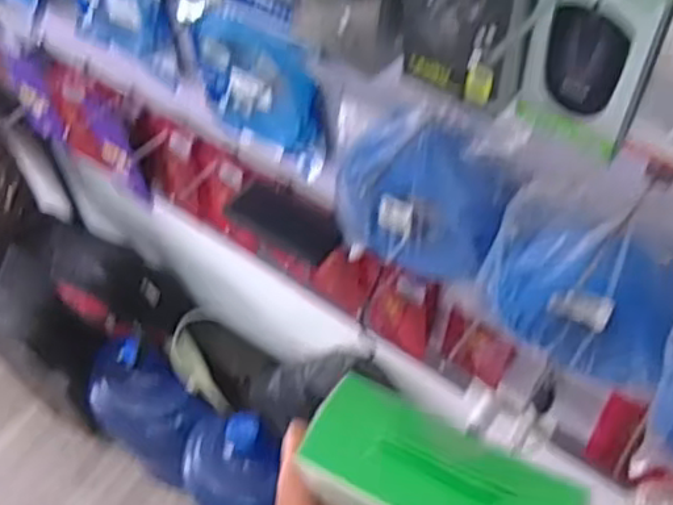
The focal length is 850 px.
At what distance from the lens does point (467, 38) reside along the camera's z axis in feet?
1.812

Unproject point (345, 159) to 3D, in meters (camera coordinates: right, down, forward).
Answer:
(0.008, -0.089, 0.809)

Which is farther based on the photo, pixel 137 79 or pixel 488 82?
pixel 137 79

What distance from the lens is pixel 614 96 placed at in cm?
54.6

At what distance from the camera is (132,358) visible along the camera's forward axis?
5.299 ft

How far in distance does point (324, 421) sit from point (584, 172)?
41.5 centimetres

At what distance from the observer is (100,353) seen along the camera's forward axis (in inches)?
64.51

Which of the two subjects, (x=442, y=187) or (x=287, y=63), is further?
(x=287, y=63)

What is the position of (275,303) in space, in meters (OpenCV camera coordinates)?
(-0.107, 0.088, 1.483)

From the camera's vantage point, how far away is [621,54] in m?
0.516

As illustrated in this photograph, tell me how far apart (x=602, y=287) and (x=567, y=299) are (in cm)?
3.4

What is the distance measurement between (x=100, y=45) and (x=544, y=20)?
64.5cm

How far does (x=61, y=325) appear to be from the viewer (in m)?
1.661

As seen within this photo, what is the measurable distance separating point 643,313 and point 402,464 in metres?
0.458

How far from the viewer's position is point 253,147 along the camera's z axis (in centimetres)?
95.2

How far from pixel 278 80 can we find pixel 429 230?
0.695 feet

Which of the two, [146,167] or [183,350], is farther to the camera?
[183,350]

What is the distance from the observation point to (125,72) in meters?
1.049

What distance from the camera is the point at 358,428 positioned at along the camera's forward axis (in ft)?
0.940

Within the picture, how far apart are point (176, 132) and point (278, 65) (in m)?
0.298

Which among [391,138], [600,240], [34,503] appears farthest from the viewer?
[34,503]

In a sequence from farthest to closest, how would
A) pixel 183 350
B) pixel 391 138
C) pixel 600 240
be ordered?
pixel 183 350 → pixel 391 138 → pixel 600 240

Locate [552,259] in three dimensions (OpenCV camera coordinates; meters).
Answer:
(0.177, 0.006, 0.693)
